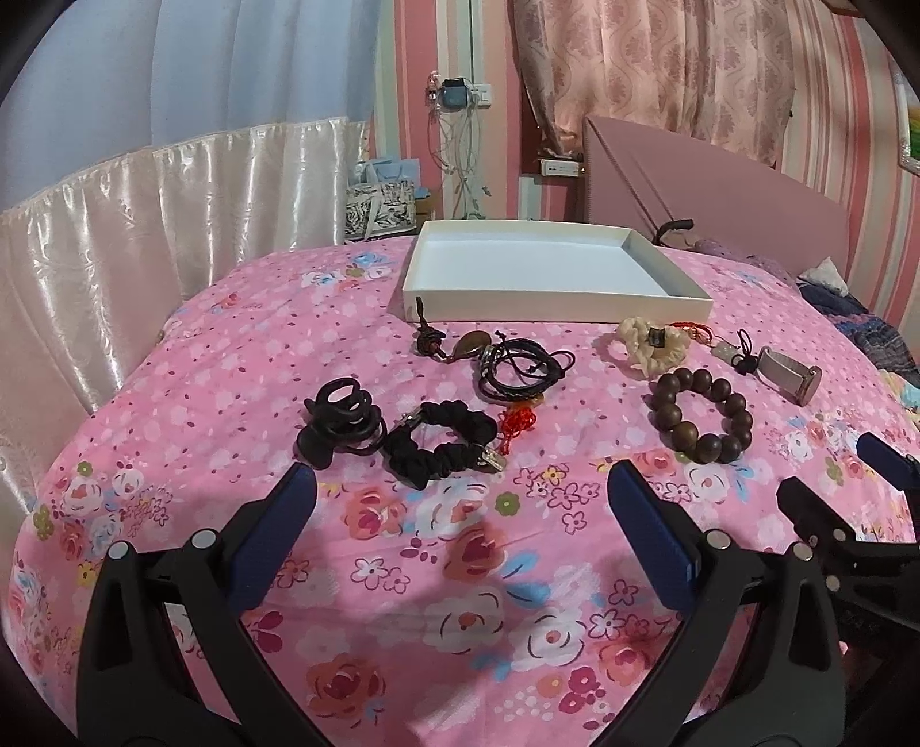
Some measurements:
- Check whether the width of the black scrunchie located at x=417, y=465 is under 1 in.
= No
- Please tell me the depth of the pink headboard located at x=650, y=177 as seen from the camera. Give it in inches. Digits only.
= 41.1
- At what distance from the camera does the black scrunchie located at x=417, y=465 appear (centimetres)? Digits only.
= 18.8
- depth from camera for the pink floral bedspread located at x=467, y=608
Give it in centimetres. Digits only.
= 13.7
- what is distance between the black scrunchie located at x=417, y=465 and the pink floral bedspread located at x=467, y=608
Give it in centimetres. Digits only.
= 8.2
